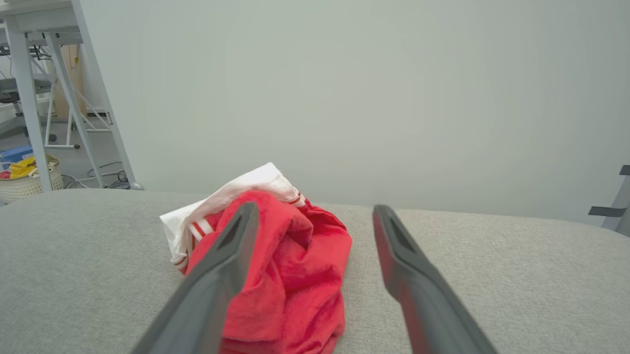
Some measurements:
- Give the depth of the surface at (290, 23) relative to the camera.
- 56.2 cm
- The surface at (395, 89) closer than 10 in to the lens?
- No
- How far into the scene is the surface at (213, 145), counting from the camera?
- 71.7 cm
